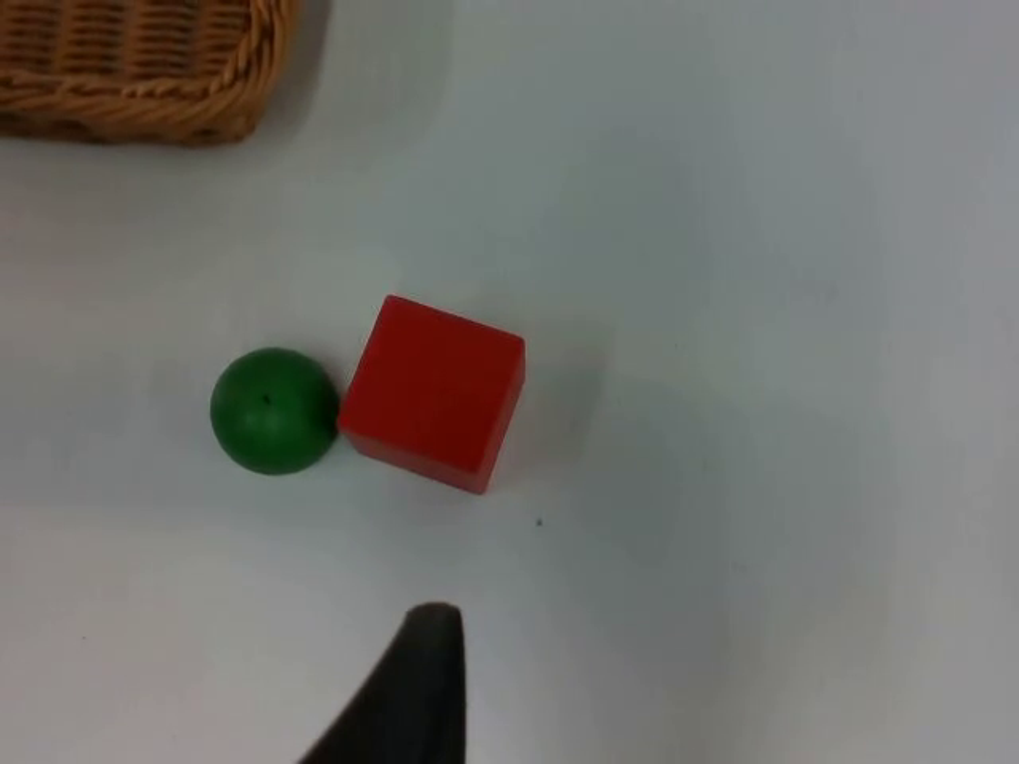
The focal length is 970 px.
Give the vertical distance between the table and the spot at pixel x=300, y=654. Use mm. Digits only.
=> 0
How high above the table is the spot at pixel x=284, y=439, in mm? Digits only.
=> 37
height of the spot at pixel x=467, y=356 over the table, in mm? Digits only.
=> 49
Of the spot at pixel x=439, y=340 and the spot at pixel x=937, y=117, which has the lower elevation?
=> spot at pixel x=937, y=117
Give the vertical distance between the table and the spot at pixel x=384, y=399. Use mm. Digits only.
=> 49
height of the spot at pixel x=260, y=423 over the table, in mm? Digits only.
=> 40
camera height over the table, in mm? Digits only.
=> 355
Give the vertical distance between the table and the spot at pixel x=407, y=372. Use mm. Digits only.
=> 49
